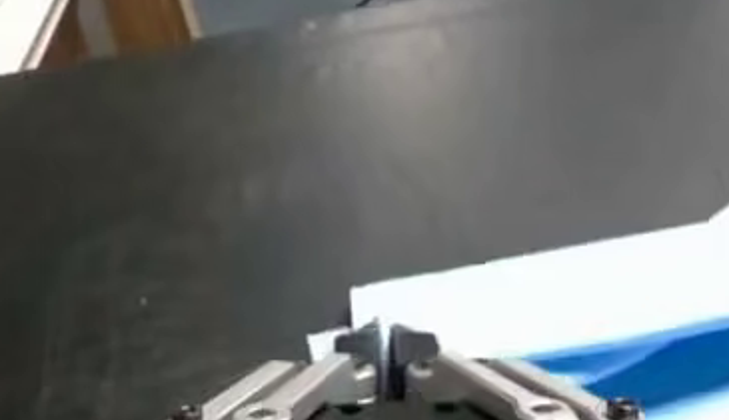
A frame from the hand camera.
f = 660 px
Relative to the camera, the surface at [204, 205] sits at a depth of 37.6 centimetres.
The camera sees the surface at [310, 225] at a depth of 35.2 centimetres.
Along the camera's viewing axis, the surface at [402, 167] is 38.4 centimetres out.
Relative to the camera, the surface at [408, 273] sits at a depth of 31.8 centimetres.
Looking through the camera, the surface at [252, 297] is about 31.7 centimetres away.
